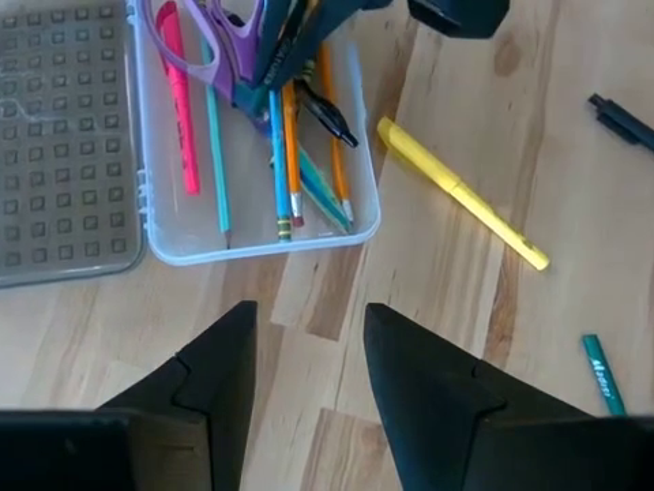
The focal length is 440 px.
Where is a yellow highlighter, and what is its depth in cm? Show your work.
Location: (401, 142)
Edge pixels: (379, 124), (548, 264)
Size in pixels = √((548 − 379)² + (264 − 124)²) = 219 px
Actual size ≈ 13.7 cm
Depth = focal length × actual size ÷ size in pixels = 440 × 13.7 ÷ 219 = 27.5 cm
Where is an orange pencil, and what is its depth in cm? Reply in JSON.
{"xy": [289, 94], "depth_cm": 27.2}
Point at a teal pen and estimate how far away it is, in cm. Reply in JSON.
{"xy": [600, 367], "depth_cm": 26.1}
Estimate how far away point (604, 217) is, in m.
0.283
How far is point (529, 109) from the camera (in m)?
0.298
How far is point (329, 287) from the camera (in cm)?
27.6
